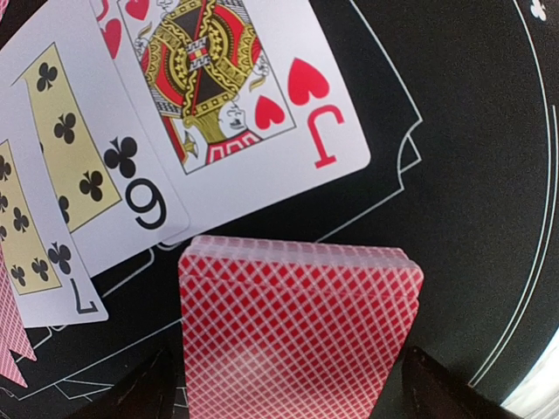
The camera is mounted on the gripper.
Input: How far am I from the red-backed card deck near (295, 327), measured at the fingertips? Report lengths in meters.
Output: About 0.031 m from the red-backed card deck near (295, 327).
